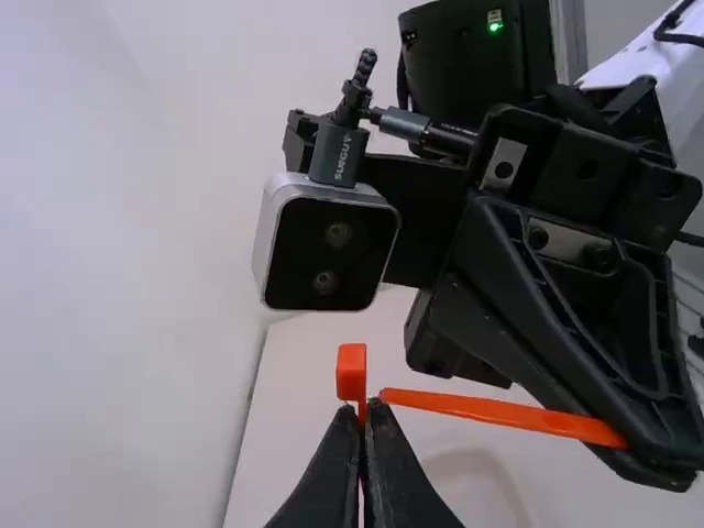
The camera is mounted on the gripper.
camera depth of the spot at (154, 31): 77.7 cm.
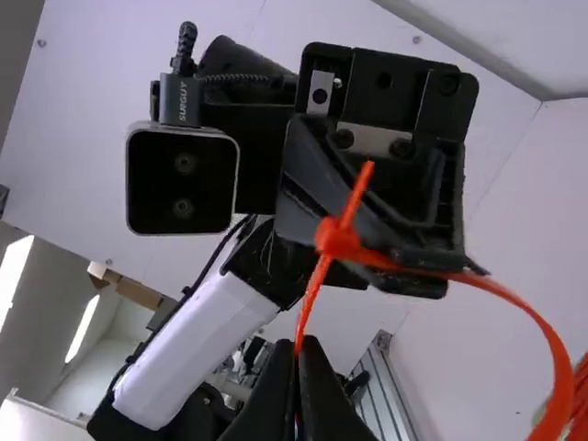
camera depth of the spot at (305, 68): 14.3 cm.
